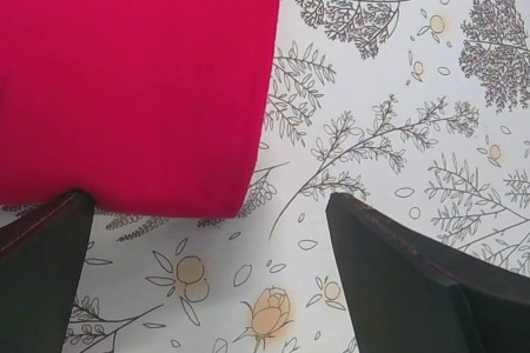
How far is it, along the gripper's heading, from the fingertips to the red cloth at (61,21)? Give it in cm. -> ~3.3 centimetres
gripper axis vs the red cloth: inside 3.3 centimetres? (yes/no) -> no
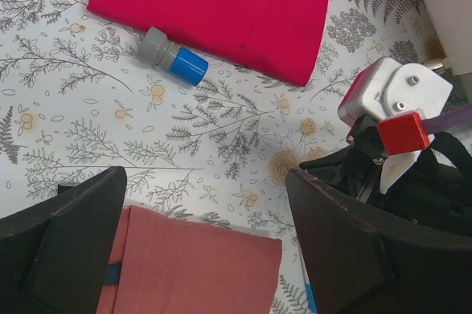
How far is it, along the gripper's heading, from the fingertips to the red cloth at (245,2)? Give it in cm. -> ~23.7 centimetres
gripper axis vs the red cloth at (245,2): inside 4 centimetres? (yes/no) -> no
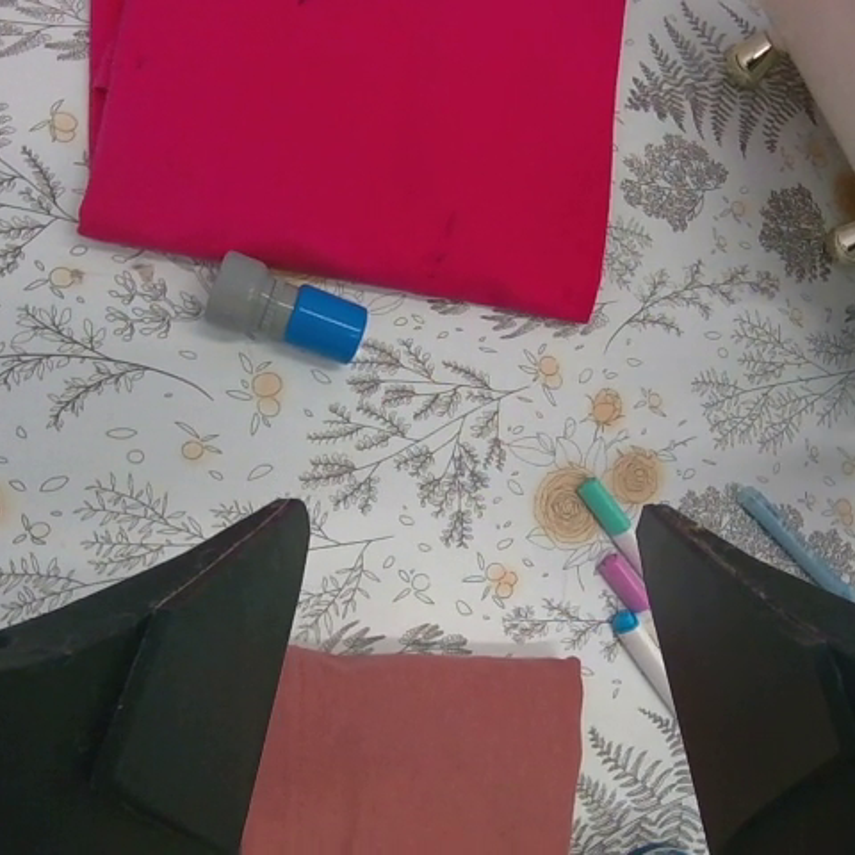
How far is it, along the gripper's heading, from the fingertips to the blue pen? Give it in cm. -> ~13.6 centimetres
gripper axis vs the red cloth at (398,143): inside 2.7 centimetres? (yes/no) -> no
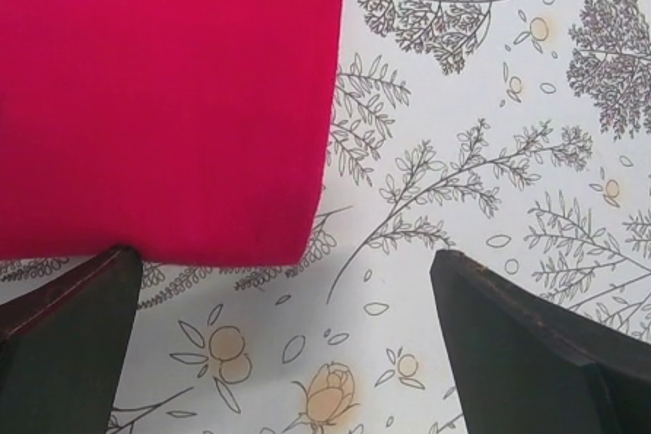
How far is it, along the gripper's heading, from the fingertips to the red cloth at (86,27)? Give it in cm. -> ~3.5 centimetres
gripper axis vs the red cloth: inside 3.3 centimetres? (yes/no) -> no
